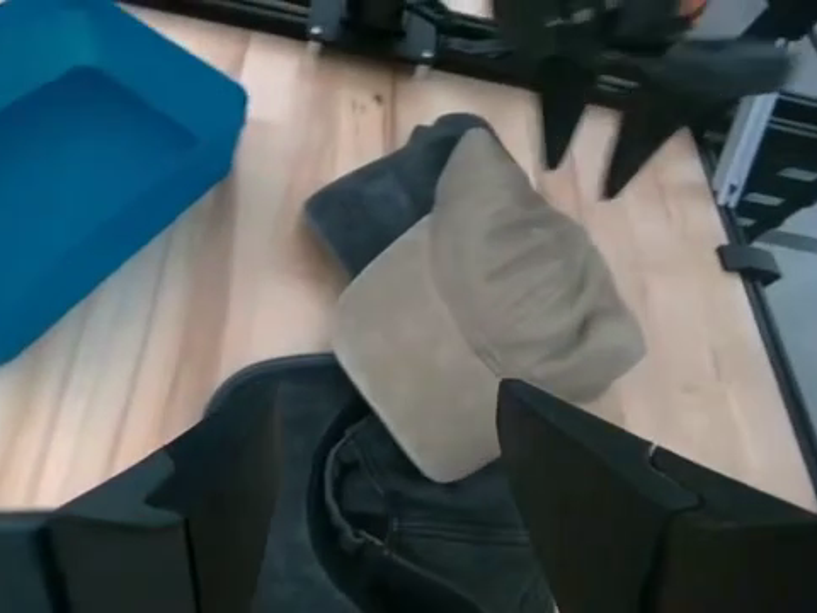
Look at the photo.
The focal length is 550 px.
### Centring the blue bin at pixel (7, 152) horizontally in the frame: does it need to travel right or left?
right

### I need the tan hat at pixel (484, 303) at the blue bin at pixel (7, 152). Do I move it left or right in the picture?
left

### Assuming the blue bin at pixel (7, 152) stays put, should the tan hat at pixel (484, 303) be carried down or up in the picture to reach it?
up

